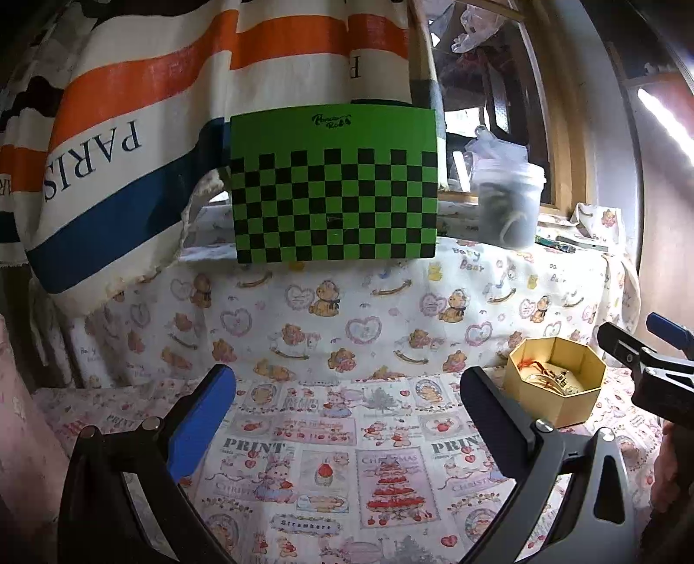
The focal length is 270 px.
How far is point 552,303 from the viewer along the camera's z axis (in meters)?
0.267

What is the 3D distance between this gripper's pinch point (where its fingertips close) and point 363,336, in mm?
142

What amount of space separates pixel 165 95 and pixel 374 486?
1.349 ft

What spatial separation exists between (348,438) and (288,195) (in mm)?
208

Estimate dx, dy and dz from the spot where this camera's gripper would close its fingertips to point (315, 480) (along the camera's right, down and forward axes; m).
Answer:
(-0.022, 0.105, 0.028)

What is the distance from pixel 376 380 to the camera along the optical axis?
28.1 centimetres

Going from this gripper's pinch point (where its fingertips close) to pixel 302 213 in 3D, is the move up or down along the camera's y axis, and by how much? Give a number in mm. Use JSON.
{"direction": "up", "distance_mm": 96}

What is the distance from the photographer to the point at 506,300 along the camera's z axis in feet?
0.867

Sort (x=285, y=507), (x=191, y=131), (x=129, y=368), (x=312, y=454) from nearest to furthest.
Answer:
1. (x=285, y=507)
2. (x=312, y=454)
3. (x=191, y=131)
4. (x=129, y=368)

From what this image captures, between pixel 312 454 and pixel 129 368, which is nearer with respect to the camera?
pixel 312 454

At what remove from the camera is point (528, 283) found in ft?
0.843

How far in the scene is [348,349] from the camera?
275mm

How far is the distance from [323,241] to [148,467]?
7.74 inches

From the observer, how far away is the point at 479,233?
301 millimetres

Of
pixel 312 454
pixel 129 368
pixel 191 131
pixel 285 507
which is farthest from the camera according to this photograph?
pixel 129 368

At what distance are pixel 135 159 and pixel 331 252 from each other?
226mm

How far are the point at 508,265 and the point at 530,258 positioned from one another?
0.106 ft

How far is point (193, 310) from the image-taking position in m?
0.256

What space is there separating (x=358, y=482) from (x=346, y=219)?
0.205 metres

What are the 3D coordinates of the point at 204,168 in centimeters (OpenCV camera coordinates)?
(-13.0, -11.3, 20.3)

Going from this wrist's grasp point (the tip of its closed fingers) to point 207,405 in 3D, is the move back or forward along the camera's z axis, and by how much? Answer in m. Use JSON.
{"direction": "back", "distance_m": 0.051}

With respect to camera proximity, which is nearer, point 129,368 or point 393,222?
point 393,222

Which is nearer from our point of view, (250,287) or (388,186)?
(388,186)

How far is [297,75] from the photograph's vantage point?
24.5 cm

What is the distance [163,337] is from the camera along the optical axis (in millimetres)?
263

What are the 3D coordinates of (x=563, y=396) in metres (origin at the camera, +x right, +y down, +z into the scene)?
(0.193, 0.094, 0.162)

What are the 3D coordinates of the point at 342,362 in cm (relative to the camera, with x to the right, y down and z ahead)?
(-0.3, 7.8, 27.9)
